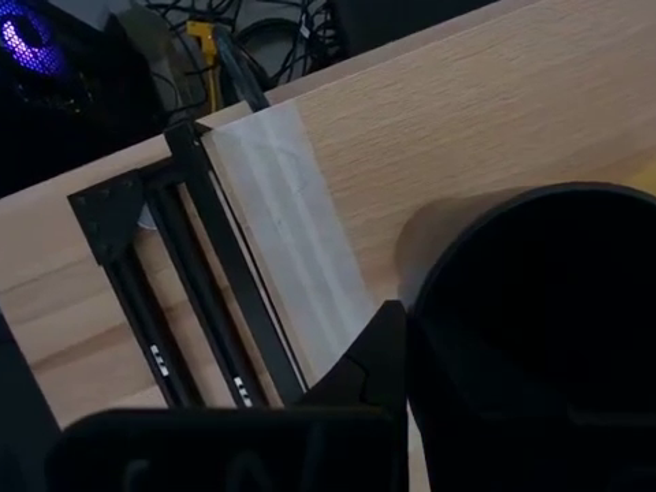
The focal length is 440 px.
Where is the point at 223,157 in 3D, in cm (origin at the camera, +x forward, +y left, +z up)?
(22.7, 5.1, 4.4)

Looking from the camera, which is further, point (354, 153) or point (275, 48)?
point (275, 48)

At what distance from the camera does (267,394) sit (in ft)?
1.286

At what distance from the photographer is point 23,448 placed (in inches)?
38.15

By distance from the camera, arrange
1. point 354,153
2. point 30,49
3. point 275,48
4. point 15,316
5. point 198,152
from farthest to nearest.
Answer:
point 275,48
point 30,49
point 15,316
point 354,153
point 198,152

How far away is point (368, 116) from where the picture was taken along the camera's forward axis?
0.713 ft

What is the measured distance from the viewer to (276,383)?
0.665ft

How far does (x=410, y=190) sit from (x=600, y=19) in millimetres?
122

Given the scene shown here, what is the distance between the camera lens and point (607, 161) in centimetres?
20.7

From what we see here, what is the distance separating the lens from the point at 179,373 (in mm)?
392

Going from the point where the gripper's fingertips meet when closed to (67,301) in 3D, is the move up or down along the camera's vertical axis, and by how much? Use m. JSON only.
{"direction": "down", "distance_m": 0.028}

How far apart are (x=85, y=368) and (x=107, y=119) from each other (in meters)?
0.598

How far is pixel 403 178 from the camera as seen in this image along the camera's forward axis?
8.63 inches

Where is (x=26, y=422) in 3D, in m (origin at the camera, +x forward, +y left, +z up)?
(0.961, 0.613, -0.363)

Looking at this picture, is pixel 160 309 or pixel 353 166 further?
pixel 160 309

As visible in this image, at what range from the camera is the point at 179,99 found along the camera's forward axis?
1.122m

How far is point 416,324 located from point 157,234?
338mm

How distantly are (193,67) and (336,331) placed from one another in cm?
118.0

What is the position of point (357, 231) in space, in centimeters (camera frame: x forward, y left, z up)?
(22.5, -1.5, 0.7)

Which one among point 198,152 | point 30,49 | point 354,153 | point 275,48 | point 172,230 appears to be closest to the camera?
point 198,152

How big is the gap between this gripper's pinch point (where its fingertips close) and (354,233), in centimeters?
12.1

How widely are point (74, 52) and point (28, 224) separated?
0.565 metres

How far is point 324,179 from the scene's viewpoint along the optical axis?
0.224 meters

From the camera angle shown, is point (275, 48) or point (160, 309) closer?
point (160, 309)

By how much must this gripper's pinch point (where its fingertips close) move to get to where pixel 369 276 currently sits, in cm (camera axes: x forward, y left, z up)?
(11.9, 0.0, 0.4)

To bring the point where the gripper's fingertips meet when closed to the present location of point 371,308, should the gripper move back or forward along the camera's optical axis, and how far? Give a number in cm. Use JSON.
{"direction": "forward", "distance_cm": 12.1}

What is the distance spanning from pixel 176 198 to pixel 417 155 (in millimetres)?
230
